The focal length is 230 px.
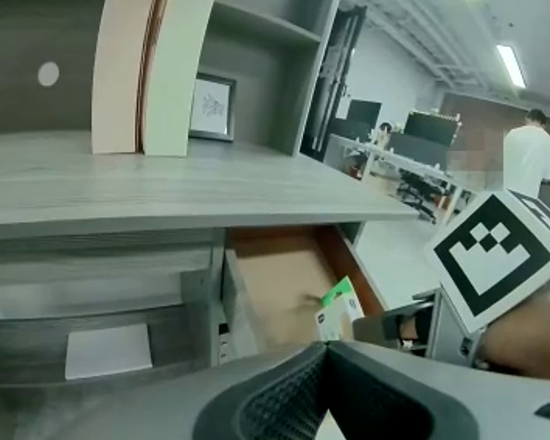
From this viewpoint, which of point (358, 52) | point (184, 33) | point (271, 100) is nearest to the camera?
point (184, 33)

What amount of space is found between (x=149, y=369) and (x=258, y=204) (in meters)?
0.49

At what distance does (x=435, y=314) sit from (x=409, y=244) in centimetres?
220.8

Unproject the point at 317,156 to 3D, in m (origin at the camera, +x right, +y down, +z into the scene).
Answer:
(0.569, -0.883, 3.149)

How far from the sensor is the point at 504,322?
3.01 inches

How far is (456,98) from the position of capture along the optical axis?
3577mm

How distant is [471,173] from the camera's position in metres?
1.78

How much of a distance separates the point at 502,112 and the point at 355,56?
2948mm

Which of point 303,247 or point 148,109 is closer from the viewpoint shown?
point 148,109

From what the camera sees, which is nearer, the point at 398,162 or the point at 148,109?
the point at 148,109

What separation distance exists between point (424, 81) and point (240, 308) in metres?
5.16

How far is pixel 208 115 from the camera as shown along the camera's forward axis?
518 mm

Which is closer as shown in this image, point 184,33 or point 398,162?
point 184,33

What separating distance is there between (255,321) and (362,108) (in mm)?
3285

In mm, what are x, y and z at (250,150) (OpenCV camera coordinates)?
(-54, -151, 509)

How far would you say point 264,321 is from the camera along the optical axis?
0.935 feet

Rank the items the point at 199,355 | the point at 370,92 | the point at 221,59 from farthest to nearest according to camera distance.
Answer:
the point at 370,92 → the point at 221,59 → the point at 199,355

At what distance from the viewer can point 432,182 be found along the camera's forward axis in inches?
109.09

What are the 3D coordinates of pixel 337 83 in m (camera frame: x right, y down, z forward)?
(0.748, -1.772, 2.728)

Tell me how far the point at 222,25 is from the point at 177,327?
0.71m

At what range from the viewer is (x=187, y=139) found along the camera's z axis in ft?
1.08

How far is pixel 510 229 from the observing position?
85 mm

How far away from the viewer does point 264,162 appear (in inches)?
16.41
